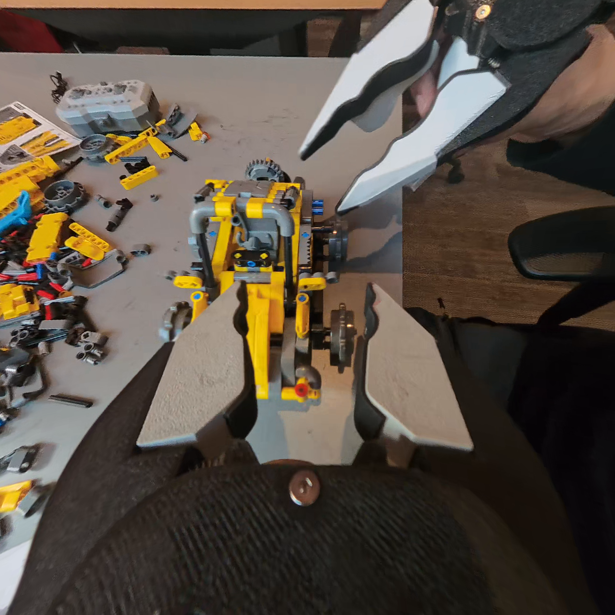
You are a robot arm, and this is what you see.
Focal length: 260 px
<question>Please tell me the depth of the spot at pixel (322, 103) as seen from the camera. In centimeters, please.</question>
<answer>Roughly 33.8 centimeters.</answer>
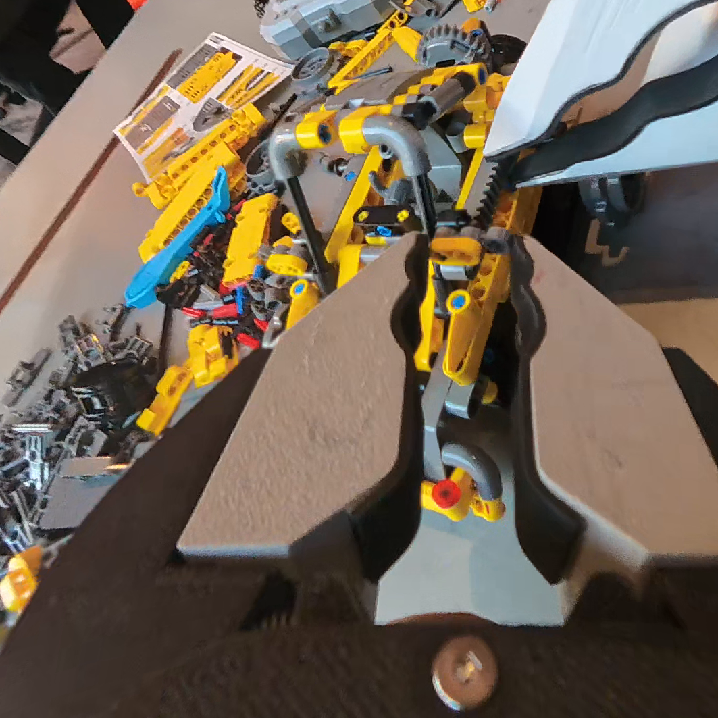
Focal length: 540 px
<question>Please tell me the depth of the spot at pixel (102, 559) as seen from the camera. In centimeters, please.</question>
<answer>Roughly 7.3 centimeters.</answer>
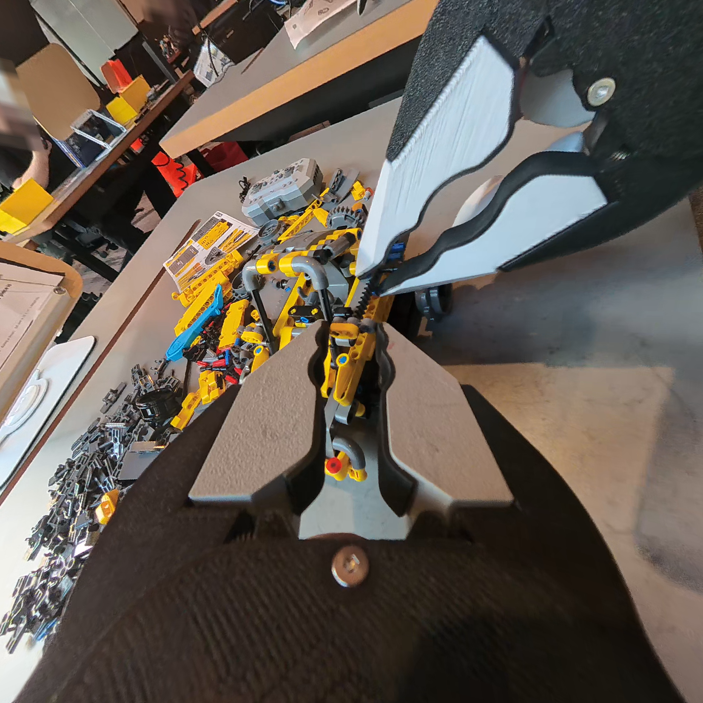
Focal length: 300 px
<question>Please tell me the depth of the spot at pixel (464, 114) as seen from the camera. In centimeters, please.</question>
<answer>Roughly 9.6 centimeters.</answer>
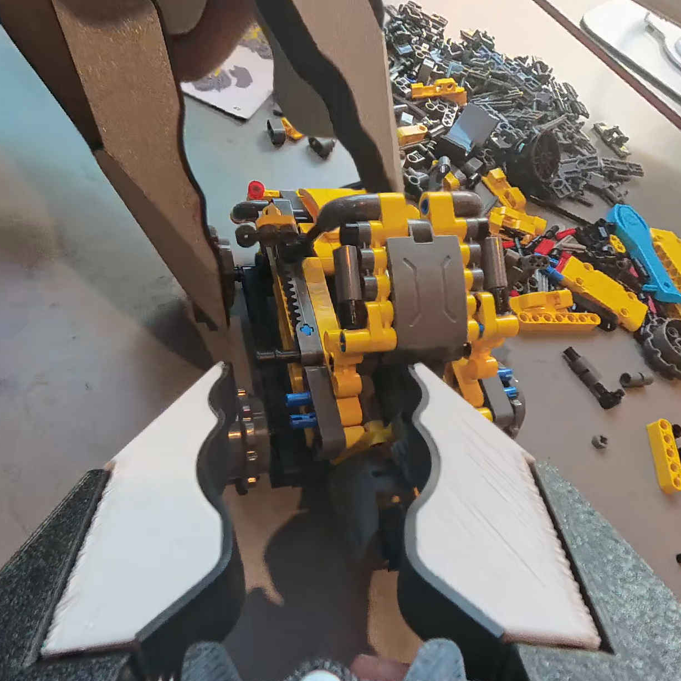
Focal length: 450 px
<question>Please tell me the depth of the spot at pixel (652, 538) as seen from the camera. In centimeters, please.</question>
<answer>Roughly 21.0 centimeters.</answer>
